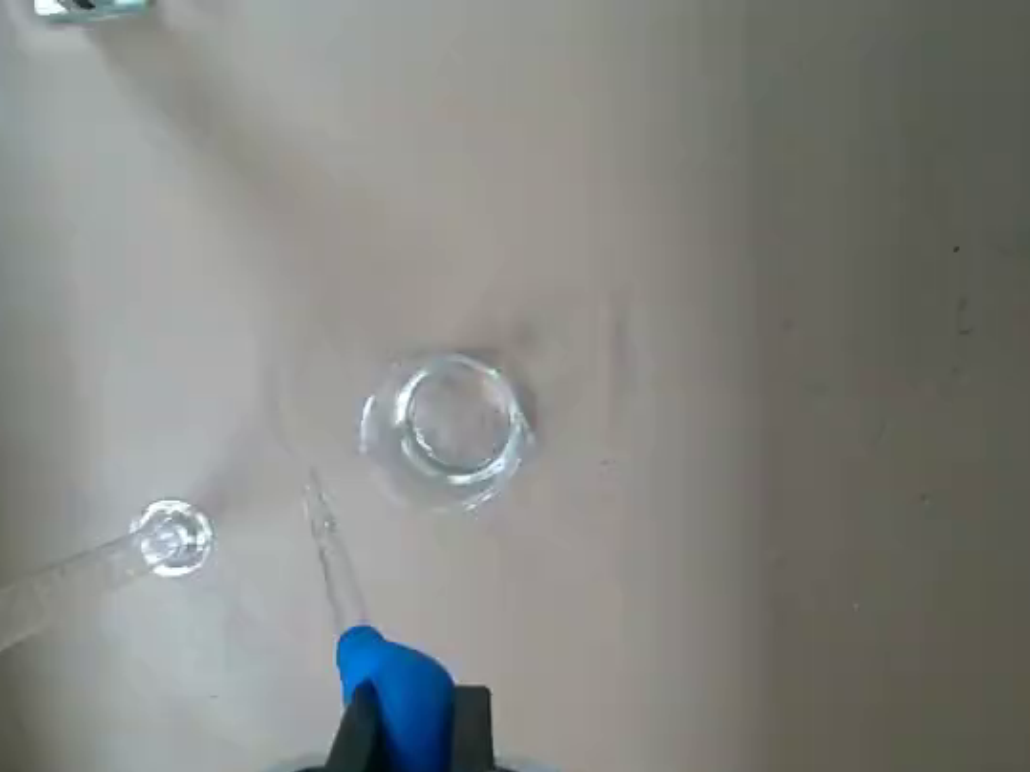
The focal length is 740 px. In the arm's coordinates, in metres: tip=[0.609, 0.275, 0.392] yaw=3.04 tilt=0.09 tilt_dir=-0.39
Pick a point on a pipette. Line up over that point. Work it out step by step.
Pipette: at (369, 639)
Where the gripper would land: (424, 721)
Offset right in the image ≈ -0.012 m
Offset up in the image ≈ 0.016 m
Image right, in the arm's axes = (cos(yaw), sin(yaw)) = (cos(3.04), sin(3.04)) = (-0.995, 0.101)
Image up, in the arm's axes = (-sin(yaw), cos(yaw)) = (-0.101, -0.995)
Move = offset right × image right + offset up × image up = -0.012 × (-0.995, 0.101) + 0.016 × (-0.101, -0.995) = (0.010, -0.017) m
Target = tip + move = (0.609, 0.275) + (0.010, -0.017) = (0.619, 0.258) m
Distance to move = √(0.010² + (-0.017)²) = 0.01972 m
Lined up before the move (within 0.02 m)? 0.01972 < 0.02, so yes
